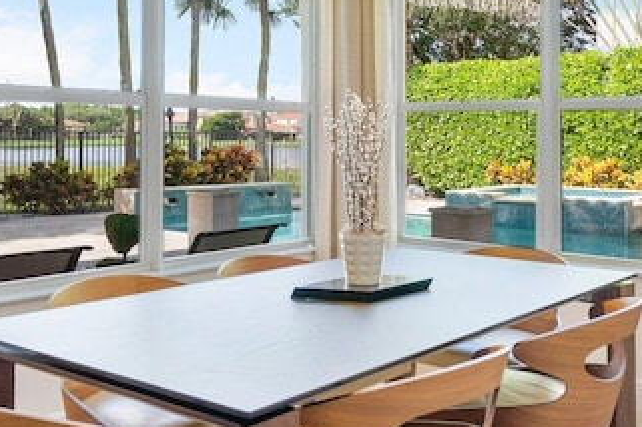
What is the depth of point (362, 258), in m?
2.42
